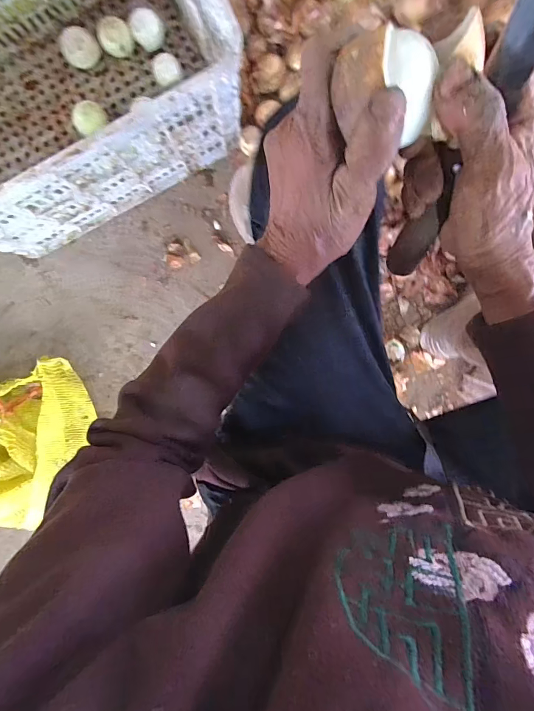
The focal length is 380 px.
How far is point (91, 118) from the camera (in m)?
0.67
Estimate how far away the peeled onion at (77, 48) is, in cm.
68.5
